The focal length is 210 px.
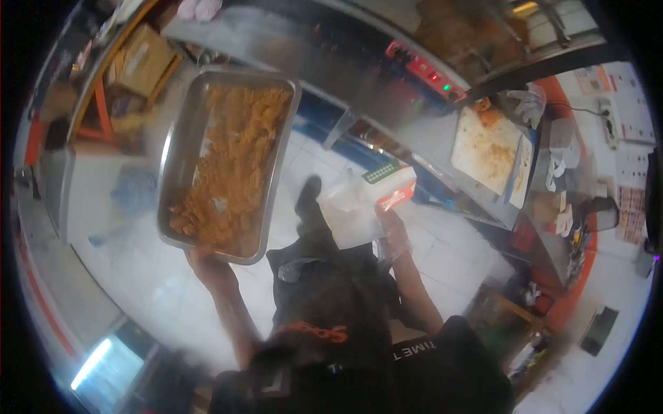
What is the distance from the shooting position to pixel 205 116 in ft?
0.987

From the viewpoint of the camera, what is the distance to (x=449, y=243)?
157.0cm

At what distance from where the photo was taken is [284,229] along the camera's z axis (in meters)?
1.403

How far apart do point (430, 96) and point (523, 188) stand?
54.5 centimetres

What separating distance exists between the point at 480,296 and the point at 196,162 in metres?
2.468

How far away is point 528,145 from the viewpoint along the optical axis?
59.7cm

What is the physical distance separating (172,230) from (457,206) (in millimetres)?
1017

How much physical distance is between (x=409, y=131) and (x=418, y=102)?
0.108 m

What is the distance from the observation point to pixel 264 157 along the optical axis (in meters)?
0.321

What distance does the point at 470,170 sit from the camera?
544mm

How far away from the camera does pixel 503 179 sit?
22.78 inches

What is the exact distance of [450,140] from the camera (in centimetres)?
56.8

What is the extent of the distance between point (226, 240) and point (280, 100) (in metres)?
0.245

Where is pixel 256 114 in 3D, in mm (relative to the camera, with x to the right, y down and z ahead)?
(-131, -143, 308)

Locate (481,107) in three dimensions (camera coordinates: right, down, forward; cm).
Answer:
(44.5, -29.0, 49.6)

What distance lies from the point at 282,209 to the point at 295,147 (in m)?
0.417

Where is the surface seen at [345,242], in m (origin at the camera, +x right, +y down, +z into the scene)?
(0.018, 0.088, 0.454)

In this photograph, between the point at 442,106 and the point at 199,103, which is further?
the point at 442,106

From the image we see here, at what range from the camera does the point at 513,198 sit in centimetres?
58.1
